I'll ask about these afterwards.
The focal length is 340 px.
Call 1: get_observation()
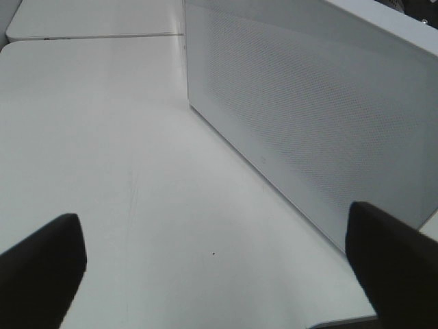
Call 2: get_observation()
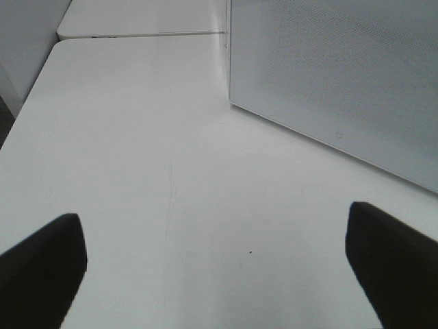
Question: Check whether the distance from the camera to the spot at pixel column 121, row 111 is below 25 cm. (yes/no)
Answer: No

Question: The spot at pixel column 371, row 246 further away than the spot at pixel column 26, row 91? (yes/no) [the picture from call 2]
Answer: No

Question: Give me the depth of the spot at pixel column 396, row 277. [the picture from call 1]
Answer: Approximately 9.4 cm

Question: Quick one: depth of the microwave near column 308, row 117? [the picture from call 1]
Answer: Approximately 33.7 cm

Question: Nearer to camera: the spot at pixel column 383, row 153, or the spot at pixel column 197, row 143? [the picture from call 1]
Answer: The spot at pixel column 383, row 153

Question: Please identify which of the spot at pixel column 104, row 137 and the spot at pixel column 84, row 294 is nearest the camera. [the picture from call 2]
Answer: The spot at pixel column 84, row 294

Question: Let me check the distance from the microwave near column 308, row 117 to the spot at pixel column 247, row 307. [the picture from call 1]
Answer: Approximately 20.4 cm

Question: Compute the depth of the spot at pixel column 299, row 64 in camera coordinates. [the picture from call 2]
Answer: Approximately 38.5 cm

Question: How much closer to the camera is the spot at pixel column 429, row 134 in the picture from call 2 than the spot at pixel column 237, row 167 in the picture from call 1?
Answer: 11.4 cm

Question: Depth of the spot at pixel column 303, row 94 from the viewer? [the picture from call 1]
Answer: Approximately 32.8 cm

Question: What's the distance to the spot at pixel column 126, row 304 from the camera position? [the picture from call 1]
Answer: Approximately 34.9 cm

